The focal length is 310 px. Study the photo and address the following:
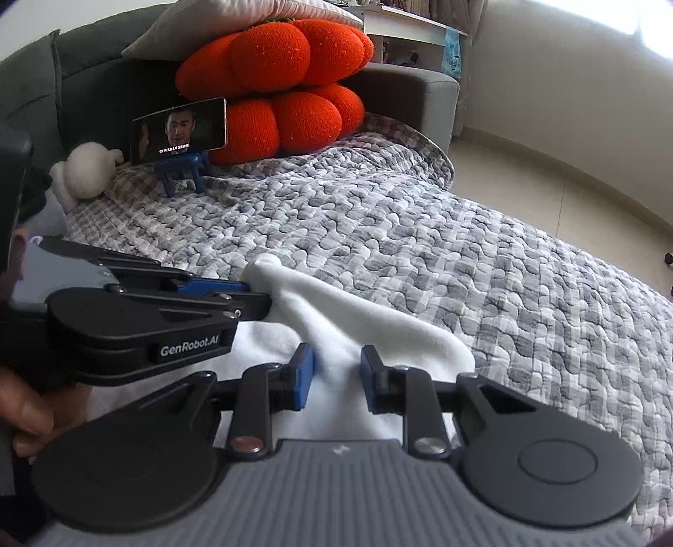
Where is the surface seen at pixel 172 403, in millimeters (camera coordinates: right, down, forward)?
(-44, 33, 70)

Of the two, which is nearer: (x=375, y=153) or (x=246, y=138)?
(x=246, y=138)

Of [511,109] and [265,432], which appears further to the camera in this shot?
[511,109]

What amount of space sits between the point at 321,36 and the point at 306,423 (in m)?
0.507

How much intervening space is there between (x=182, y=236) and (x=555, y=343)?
394 millimetres

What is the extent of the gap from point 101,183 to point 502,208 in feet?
4.586

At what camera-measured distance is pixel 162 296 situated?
128mm

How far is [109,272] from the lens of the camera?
0.421 feet

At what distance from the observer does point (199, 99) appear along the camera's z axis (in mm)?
433

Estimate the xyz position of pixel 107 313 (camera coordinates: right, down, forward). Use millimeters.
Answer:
(-82, 12, 89)

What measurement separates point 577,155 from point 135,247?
2162 millimetres

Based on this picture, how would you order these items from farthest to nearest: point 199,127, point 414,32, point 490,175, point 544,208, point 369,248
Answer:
1. point 490,175
2. point 544,208
3. point 414,32
4. point 199,127
5. point 369,248

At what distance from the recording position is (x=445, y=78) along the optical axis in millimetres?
547

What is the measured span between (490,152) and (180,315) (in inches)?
80.04

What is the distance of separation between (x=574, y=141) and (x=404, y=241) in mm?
1926

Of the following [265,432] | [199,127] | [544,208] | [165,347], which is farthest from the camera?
[544,208]

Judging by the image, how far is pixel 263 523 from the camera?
0.122 feet

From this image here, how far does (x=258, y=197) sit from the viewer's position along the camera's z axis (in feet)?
1.147

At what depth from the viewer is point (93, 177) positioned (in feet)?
1.362

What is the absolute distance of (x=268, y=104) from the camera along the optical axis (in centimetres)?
45.0

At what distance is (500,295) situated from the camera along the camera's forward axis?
24.5 centimetres

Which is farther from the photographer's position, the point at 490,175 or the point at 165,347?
the point at 490,175

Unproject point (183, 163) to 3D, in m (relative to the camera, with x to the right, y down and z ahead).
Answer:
(-0.218, -0.164, 0.381)
